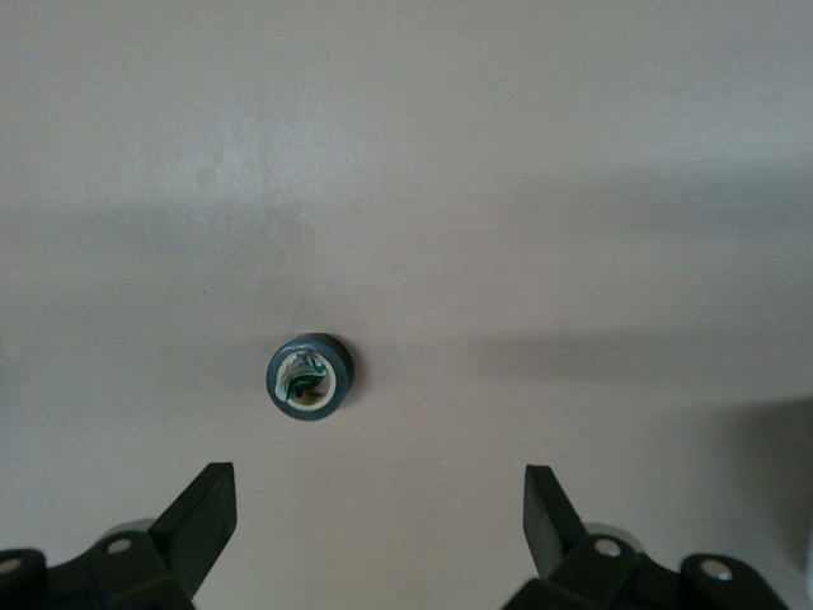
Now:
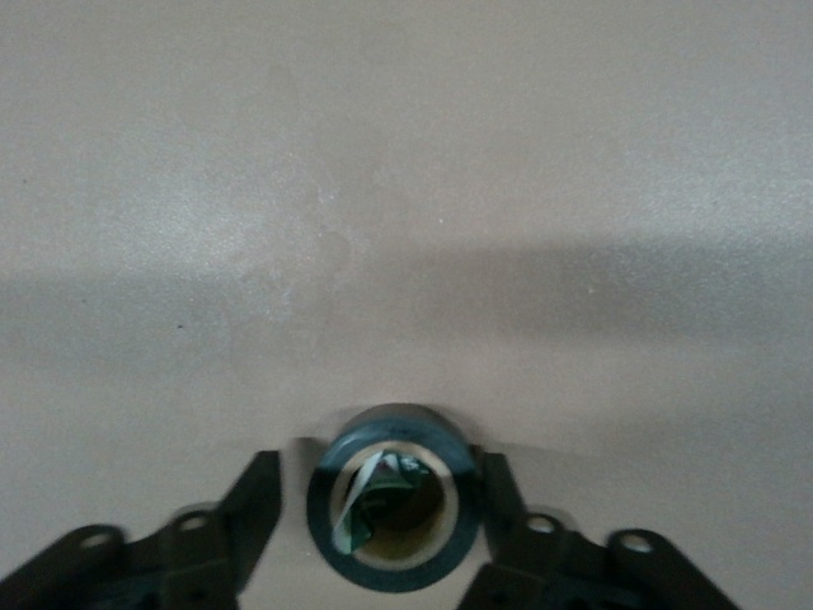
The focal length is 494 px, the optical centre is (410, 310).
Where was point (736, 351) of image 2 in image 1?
[481, 312]
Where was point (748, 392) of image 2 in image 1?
[487, 332]
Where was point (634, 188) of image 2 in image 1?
[429, 227]
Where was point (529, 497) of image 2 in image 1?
[380, 381]
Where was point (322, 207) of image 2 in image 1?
[273, 231]
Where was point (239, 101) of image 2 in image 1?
[229, 174]
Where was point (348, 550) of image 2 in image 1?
[284, 399]
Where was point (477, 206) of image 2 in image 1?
[350, 233]
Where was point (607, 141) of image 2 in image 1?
[416, 202]
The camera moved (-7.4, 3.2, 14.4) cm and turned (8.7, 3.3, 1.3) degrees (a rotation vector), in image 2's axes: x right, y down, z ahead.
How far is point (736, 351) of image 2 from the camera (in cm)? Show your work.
Same point in image 1: (481, 312)
Lens distortion: small
Corrected for the turn = (481, 312) rotated by (-8.7, -3.3, -1.3) degrees = (454, 386)
Disparity in x = 454 − 736 = -282 px
Pixels from centre = 454 − 410 = 44 px
Depth = (focal length × move right − pixels from centre × move ahead) ÷ disparity = (494 × (-7.4) − 44 × 14.4) ÷ (-282) = (-3655.6 − 633.6) ÷ (-282) = -4289.2 ÷ (-282) = 15.2 cm
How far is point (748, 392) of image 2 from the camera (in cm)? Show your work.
Same point in image 1: (487, 332)
Lens distortion: small
Corrected for the turn = (487, 332) rotated by (-8.7, -3.3, -1.3) degrees = (461, 406)
Disparity in x = 461 − 748 = -287 px
Pixels from centre = 461 − 410 = 51 px
Depth = (focal length × move right − pixels from centre × move ahead) ÷ disparity = (494 × (-7.4) − 51 × 14.4) ÷ (-287) = (-3655.6 − 734.4) ÷ (-287) = -4390 ÷ (-287) = 15.3 cm
